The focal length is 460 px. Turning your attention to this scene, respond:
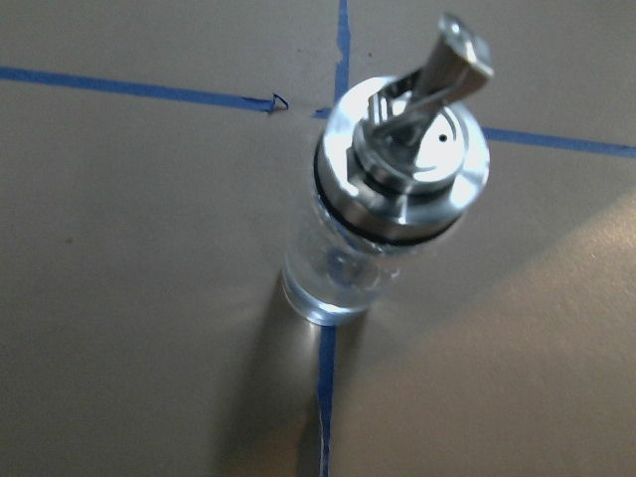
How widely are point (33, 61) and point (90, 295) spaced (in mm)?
170

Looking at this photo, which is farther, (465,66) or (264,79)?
(264,79)

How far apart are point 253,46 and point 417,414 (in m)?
0.278

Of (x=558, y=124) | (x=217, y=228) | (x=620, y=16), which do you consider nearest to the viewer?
(x=217, y=228)

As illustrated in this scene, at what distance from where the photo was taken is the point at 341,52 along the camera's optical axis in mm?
350

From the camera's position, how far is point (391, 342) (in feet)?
0.940

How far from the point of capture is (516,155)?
344 mm

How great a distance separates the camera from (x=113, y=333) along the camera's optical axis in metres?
0.264

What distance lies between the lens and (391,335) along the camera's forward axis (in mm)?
288

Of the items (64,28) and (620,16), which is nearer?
(64,28)

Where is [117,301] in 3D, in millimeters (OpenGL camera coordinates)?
(-118, -38, -270)

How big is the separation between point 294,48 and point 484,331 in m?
0.243

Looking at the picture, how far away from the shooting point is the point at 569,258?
0.324m

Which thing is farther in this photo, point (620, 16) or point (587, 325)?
point (620, 16)

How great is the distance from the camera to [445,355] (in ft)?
0.949

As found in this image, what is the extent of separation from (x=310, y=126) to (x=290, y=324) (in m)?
0.140

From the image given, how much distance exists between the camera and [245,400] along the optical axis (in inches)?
10.37

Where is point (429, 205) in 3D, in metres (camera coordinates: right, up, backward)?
(0.034, 0.010, -0.142)

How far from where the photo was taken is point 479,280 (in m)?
0.308

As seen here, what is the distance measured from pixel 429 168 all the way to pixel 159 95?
0.792ft

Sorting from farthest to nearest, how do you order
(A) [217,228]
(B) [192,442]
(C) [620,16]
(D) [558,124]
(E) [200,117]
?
1. (C) [620,16]
2. (D) [558,124]
3. (E) [200,117]
4. (A) [217,228]
5. (B) [192,442]

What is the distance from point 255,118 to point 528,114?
211mm

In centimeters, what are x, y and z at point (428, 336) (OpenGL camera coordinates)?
(6.9, -6.3, -29.1)
